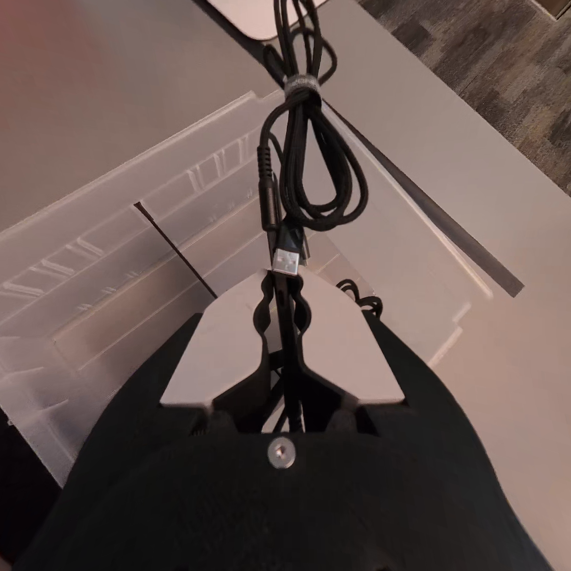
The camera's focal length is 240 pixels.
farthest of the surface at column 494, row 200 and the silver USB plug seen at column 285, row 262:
the surface at column 494, row 200
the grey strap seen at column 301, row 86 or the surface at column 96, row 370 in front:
the grey strap seen at column 301, row 86
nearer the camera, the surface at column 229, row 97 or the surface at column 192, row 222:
the surface at column 192, row 222
